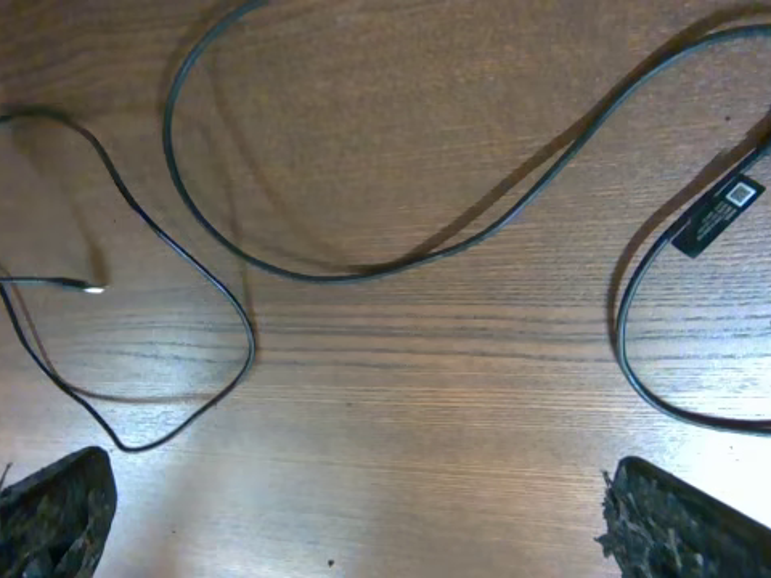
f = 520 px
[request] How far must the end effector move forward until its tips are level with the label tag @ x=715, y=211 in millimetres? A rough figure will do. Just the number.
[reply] 132
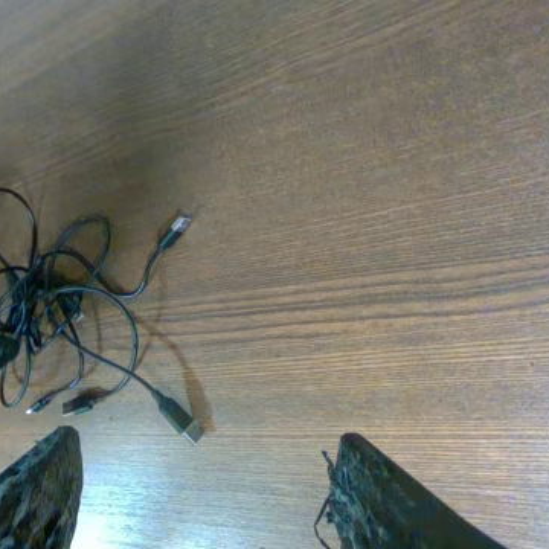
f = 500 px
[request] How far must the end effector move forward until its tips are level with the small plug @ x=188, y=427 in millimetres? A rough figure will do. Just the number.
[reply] 227
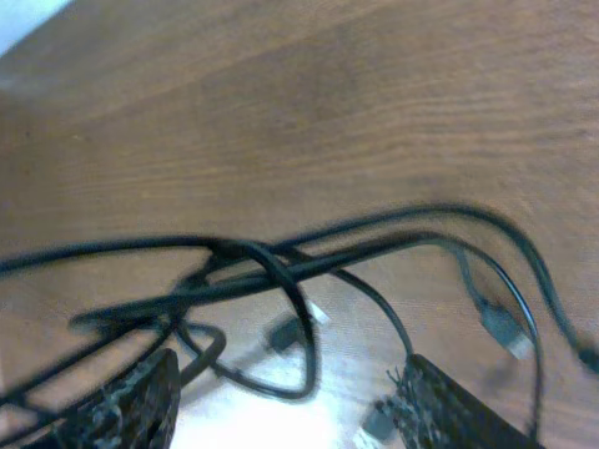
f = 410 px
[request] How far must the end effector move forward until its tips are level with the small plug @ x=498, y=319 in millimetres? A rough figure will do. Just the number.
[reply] 114
